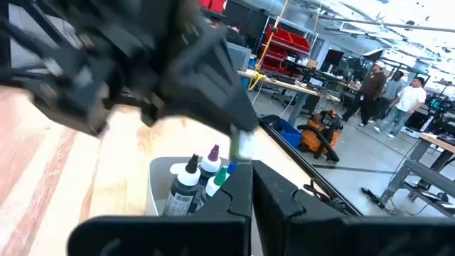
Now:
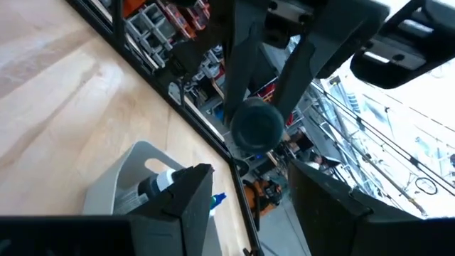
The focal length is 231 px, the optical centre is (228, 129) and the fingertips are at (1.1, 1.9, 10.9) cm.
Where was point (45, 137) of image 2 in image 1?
[96, 195]
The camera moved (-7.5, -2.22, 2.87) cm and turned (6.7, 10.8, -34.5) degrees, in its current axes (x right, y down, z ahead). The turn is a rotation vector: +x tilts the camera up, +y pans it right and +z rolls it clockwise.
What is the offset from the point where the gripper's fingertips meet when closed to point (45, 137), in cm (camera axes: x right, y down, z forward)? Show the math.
In image 1: (96, 195)
Lens distortion: small
With the camera's turn undone = (96, 195) rotated by (-6.7, -10.8, 34.5) degrees = (2, 118)
Disparity in x = 2 - 45 = -43 px
Pixels from centre = 2 - 228 = -226 px
Depth = (focal length * move right - pixels from centre * move ahead) / disparity = (231 * (-7.5) - (-226) * 2.87) / (-43) = (-1732.5 - (-648.62)) / (-43) = -1083.88 / (-43) = 25.2 cm
Right of the camera ≈ -20.3 cm
Down from the camera ≈ 0.9 cm
From the fingertips = (right, down, depth) - fingertips = (-20.3, 0.9, 25.2) - (1.1, 1.9, 10.9) = (-21.4, -1.0, 14.3) cm
Between the fingers? no
